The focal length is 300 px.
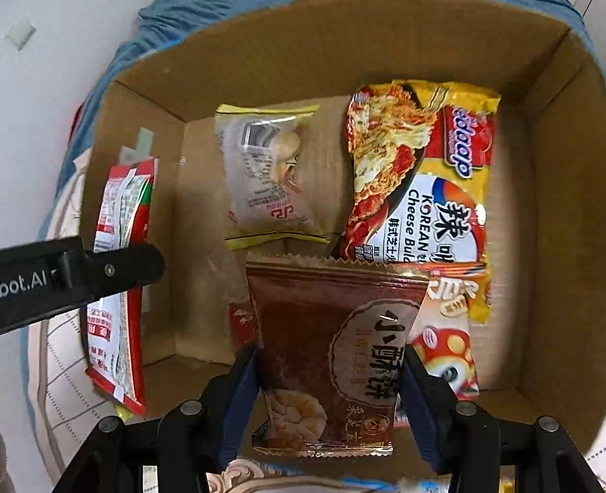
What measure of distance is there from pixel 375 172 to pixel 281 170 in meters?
0.068

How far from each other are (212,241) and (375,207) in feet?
0.503

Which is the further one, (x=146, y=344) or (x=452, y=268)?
(x=146, y=344)

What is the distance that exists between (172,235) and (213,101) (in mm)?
140

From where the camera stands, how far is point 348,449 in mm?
102

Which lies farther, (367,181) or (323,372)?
(367,181)

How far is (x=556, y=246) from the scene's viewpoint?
15.7cm

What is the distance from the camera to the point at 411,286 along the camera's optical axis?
0.295 feet

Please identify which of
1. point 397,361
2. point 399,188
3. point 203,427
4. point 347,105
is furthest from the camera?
point 347,105

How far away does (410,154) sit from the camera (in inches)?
7.29

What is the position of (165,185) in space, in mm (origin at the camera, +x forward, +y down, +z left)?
(276, -63, 140)

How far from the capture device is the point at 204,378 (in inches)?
9.54

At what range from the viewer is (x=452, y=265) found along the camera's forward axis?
6.76 inches

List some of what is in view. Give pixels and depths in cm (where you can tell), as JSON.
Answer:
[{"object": "red mushroom-print snack", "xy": [450, 347], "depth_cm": 15.7}, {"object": "clear bun packet", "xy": [267, 174]}, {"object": "yellow-and-red noodle pack", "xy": [426, 179], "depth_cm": 17.9}, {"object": "brown pastry packet", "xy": [330, 347], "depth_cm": 9.8}, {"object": "box", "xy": [330, 35], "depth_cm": 16.4}]

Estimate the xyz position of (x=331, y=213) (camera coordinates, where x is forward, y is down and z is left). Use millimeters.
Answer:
(238, -26, -22)

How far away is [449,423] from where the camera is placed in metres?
0.062

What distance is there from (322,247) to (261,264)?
14.5 centimetres

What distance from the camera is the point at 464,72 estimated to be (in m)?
0.174
